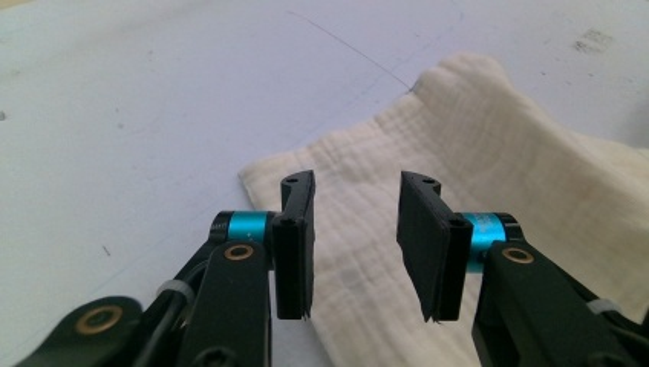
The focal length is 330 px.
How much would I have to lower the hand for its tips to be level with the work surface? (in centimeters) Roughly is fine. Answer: ~5 cm
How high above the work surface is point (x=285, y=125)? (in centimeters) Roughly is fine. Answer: ~0 cm
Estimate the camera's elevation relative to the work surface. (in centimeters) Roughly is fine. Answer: ~14 cm
